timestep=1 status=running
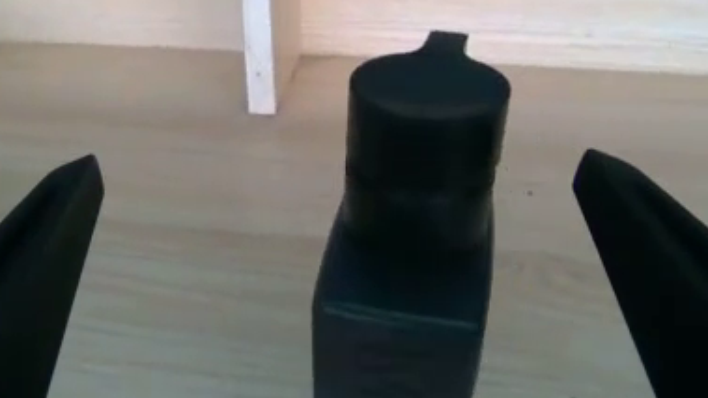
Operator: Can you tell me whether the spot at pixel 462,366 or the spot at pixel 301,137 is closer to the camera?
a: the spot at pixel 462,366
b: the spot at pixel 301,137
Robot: a
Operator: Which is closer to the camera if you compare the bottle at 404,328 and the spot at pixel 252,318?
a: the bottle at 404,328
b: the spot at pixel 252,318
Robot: a
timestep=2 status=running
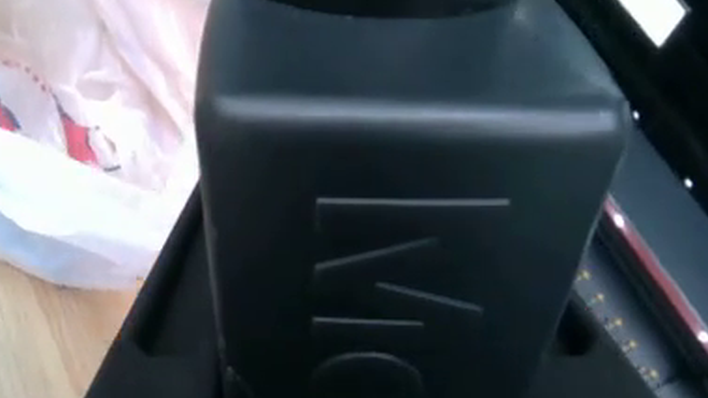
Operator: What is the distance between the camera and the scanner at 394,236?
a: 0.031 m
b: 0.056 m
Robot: b
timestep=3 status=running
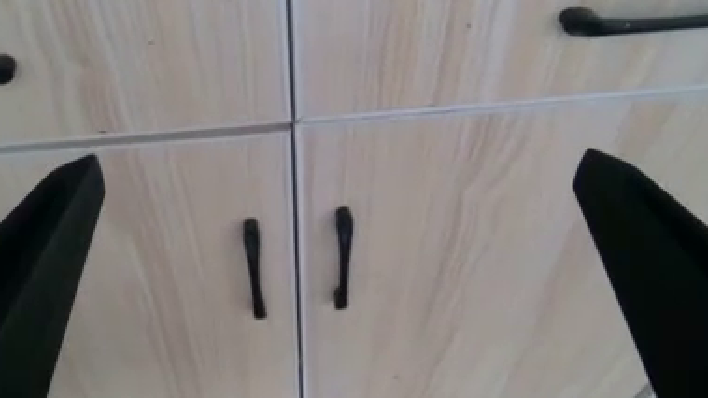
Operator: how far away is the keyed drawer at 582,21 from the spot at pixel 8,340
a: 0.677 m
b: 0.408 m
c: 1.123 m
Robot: b
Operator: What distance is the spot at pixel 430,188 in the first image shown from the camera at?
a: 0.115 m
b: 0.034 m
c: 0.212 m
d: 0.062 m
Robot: a
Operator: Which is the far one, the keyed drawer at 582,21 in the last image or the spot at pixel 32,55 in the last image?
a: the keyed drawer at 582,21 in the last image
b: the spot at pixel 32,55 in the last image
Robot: a
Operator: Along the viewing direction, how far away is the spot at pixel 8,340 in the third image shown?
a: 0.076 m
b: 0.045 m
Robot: a
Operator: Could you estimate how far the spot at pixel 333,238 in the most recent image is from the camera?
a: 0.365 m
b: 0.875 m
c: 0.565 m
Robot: c
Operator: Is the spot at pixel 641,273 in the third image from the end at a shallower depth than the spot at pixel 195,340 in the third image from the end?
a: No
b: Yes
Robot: b
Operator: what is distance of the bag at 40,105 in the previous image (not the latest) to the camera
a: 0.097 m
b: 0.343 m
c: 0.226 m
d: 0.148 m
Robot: b
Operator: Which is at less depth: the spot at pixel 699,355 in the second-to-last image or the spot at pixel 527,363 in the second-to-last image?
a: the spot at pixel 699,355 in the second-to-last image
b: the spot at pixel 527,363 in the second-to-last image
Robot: b
